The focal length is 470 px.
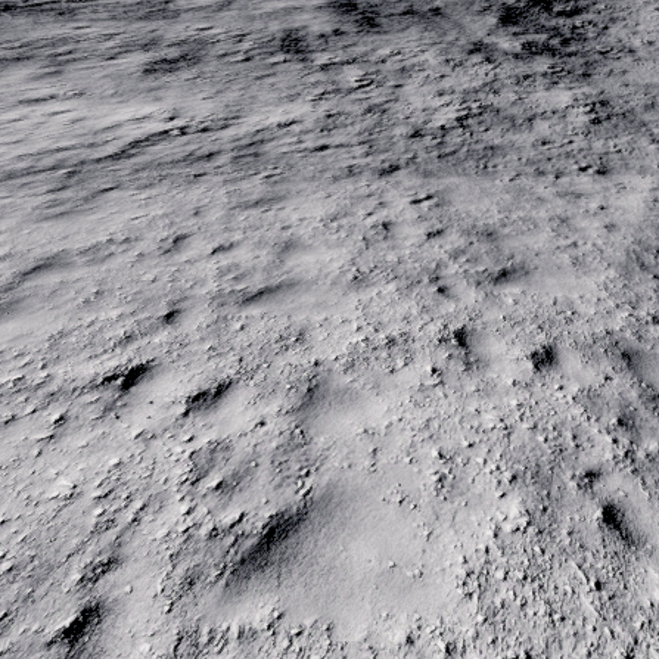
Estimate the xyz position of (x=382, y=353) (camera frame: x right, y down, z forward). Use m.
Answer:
(0.70, 0.29, 6.01)

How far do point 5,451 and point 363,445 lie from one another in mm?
3451

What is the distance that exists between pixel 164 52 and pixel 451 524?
29940 millimetres

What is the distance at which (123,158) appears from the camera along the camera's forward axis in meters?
13.8

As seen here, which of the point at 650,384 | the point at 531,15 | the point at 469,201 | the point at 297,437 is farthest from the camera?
the point at 531,15

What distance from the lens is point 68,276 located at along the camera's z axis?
26.3 ft

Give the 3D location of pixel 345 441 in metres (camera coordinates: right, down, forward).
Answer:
(0.18, 1.10, 4.77)

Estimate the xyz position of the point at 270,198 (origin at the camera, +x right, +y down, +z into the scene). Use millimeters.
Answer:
(-1362, -3136, 11149)

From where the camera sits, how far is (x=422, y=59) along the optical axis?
996 inches

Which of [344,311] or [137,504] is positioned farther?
[344,311]

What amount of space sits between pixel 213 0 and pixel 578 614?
149 ft

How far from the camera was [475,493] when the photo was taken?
418 cm

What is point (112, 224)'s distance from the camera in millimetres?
9873

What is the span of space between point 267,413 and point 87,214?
7.66m

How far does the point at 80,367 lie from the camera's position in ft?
19.6

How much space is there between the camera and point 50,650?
11.0ft

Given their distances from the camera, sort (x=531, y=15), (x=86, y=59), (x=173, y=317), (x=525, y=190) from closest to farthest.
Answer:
1. (x=173, y=317)
2. (x=525, y=190)
3. (x=86, y=59)
4. (x=531, y=15)

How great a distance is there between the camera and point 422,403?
204 inches

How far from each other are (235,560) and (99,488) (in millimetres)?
1509

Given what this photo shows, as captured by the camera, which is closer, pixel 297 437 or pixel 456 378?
pixel 297 437

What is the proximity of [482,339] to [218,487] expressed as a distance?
3.78 meters

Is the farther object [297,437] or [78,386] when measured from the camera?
[78,386]

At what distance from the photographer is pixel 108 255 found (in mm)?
8656
